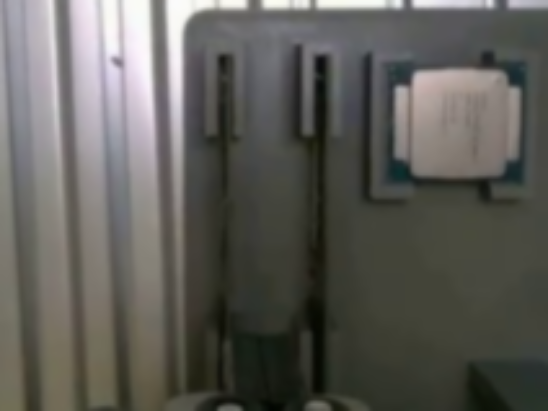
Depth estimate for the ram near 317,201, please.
0.290 m
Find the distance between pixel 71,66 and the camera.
0.290 m
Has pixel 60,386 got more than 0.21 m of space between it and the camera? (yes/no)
yes
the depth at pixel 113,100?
0.294 m
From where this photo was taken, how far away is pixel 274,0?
0.290 m
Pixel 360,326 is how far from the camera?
0.305 m
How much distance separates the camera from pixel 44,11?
0.285 m
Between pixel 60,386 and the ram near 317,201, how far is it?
0.137 m
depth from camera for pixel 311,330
0.299 m
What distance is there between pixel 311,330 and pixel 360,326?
0.021 m
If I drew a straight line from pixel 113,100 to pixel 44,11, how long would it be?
0.047 m
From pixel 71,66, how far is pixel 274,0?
0.089 m
